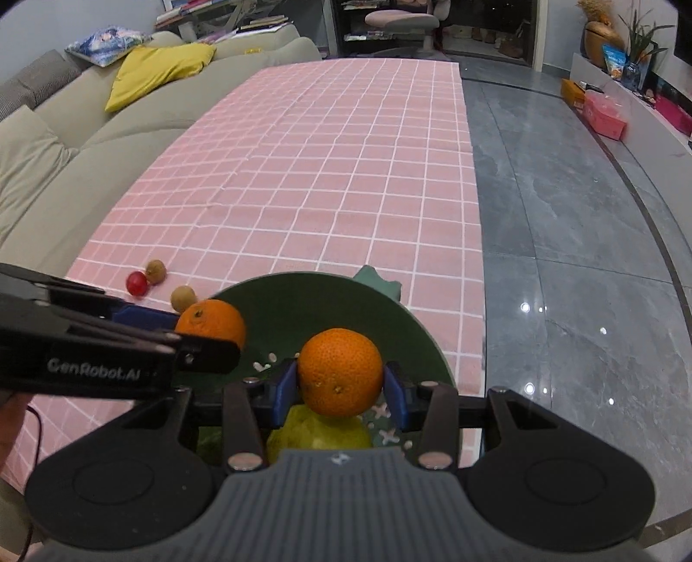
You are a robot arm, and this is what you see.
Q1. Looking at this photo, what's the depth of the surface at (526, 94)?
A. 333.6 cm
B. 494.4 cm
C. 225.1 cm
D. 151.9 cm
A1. D.

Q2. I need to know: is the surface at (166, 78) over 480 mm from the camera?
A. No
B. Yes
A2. B.

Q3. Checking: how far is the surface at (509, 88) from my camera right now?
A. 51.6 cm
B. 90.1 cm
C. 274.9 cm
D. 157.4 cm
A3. D.

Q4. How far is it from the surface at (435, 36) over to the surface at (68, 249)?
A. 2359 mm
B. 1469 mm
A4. A.

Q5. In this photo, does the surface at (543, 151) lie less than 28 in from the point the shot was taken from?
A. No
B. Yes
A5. A.

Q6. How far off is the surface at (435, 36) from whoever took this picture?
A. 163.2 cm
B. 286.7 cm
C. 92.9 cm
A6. A.

